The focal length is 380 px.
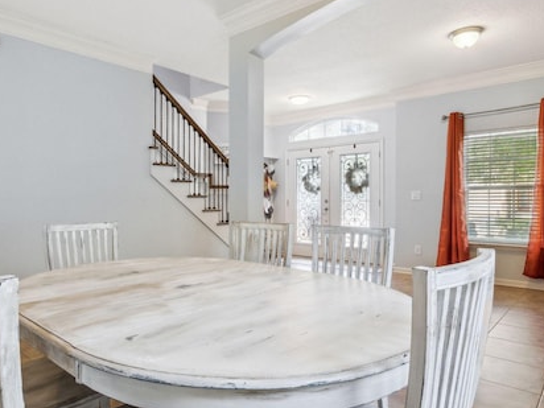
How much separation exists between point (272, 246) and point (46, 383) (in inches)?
53.4

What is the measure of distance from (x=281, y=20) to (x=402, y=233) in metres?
3.87

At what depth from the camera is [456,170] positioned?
5.18 meters

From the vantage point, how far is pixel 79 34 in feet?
11.2

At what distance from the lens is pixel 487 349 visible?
116 inches

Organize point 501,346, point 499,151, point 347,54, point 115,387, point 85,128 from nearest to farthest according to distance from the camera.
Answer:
point 115,387 < point 501,346 < point 85,128 < point 347,54 < point 499,151

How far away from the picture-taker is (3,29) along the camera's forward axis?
3030 mm

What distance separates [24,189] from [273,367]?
3.16 meters

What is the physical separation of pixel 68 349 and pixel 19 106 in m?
3.01

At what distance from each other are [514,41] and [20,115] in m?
4.73

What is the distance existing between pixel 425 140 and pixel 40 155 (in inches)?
190

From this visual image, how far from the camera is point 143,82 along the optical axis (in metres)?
4.02

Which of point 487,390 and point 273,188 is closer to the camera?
point 487,390

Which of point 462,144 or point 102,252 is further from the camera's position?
point 462,144

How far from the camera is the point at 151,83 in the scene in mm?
4101

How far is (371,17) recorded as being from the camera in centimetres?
342

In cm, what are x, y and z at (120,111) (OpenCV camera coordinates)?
(-155, -94, 383)

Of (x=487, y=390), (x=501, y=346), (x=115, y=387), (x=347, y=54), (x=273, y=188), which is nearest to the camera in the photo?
(x=115, y=387)

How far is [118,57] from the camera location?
3787mm

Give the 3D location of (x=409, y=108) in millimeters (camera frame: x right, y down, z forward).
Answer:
(1975, -1375, 5736)

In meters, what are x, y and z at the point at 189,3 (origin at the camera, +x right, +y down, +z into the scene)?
(-0.65, -1.57, 2.98)

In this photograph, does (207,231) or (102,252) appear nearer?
(102,252)

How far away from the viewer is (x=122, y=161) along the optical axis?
382 centimetres
